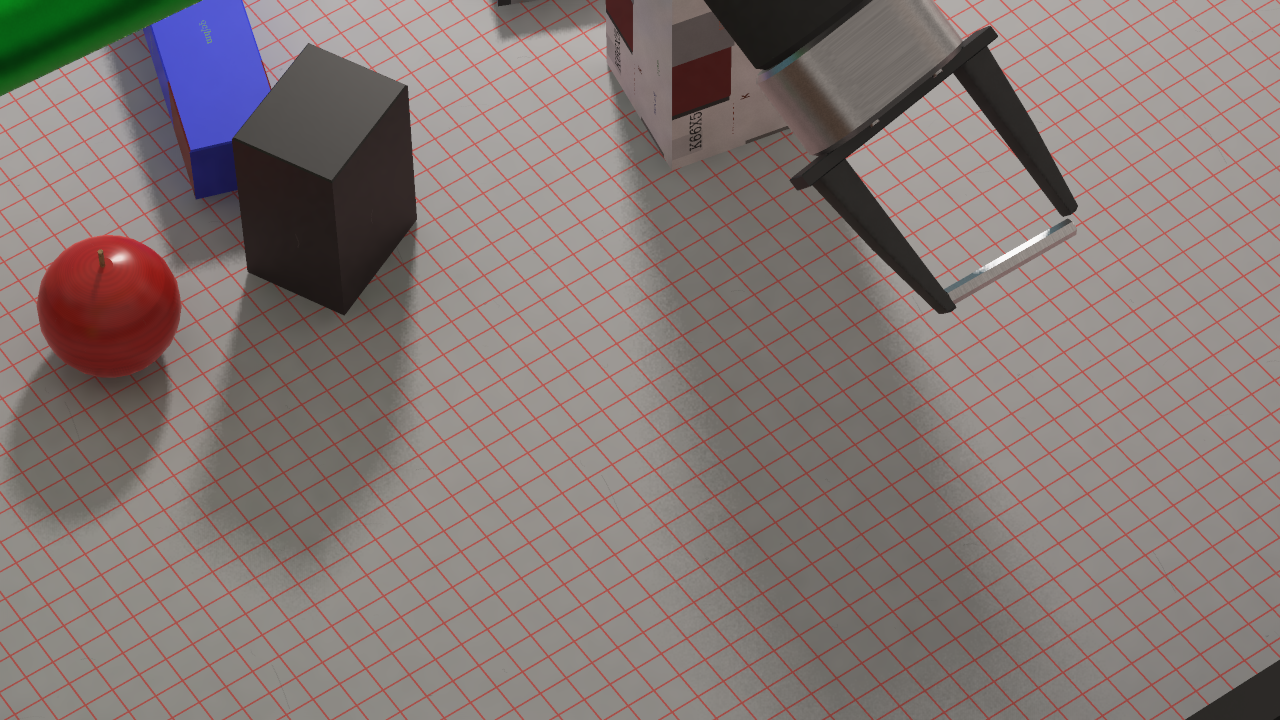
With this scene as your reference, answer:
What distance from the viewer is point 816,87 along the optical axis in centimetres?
181.7

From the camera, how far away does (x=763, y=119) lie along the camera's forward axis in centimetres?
215.4

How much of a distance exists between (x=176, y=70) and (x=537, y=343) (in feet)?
0.733

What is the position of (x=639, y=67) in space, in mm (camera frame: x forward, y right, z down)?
(2144, 0, -139)

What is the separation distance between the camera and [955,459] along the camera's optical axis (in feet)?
6.729

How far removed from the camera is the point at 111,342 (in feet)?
6.693

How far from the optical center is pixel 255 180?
2055mm

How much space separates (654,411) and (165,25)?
31.3cm

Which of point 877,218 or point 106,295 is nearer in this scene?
point 877,218

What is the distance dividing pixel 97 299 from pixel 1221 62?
0.565m

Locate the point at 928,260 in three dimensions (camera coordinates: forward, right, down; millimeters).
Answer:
(2121, 136, -47)

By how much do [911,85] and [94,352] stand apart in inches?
17.10

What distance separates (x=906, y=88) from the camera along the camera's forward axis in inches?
71.70

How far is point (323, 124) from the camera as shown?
2.043m

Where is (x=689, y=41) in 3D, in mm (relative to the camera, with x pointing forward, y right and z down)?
(2084, 23, -148)

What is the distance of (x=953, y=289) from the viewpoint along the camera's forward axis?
1848mm

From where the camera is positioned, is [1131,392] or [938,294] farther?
[1131,392]

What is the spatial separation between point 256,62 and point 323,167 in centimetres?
13.9

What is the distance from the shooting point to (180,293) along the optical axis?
83.10 inches

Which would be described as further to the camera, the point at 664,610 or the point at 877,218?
the point at 664,610

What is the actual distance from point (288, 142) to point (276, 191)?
0.090 feet
